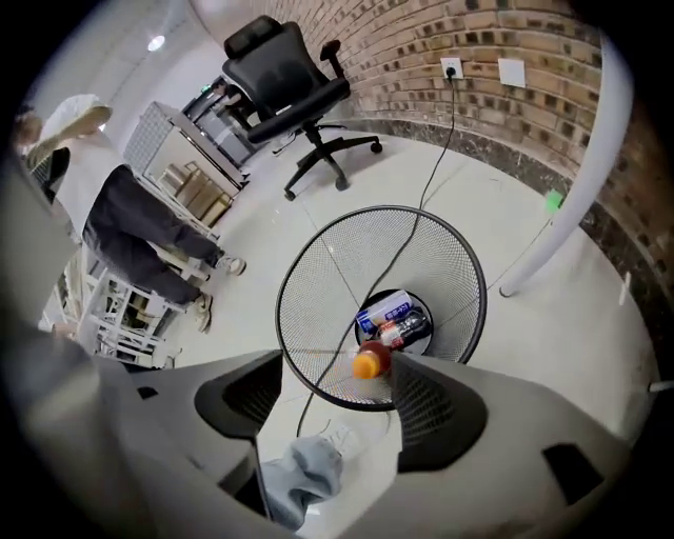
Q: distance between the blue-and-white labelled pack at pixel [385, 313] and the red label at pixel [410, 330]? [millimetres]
roughly 66 millimetres
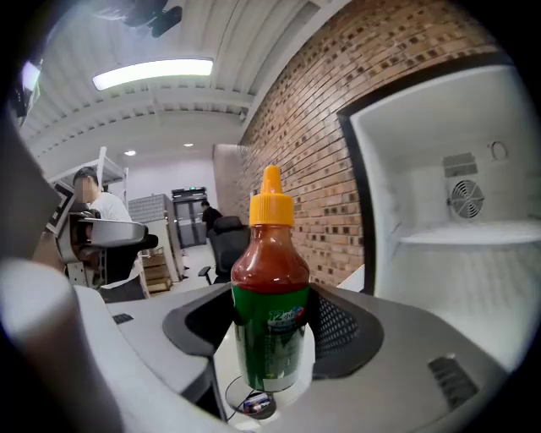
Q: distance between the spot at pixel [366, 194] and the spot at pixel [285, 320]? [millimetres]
roughly 183 millimetres
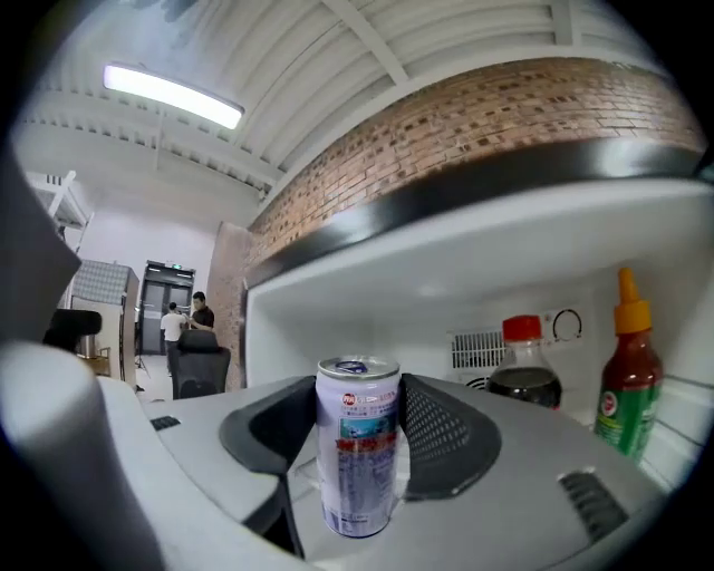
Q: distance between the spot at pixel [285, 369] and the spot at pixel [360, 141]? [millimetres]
roughly 1222 millimetres
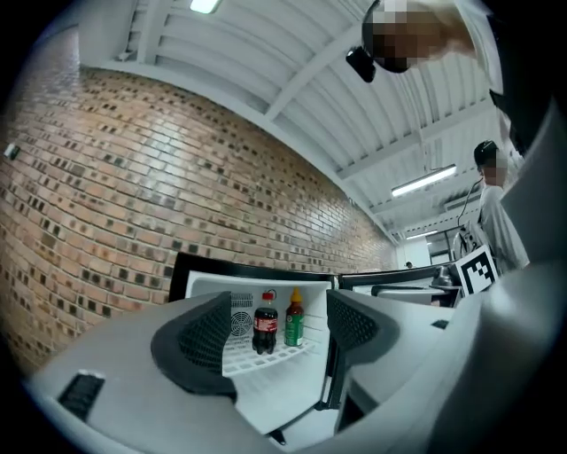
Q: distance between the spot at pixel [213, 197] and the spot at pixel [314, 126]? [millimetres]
roughly 1632 millimetres
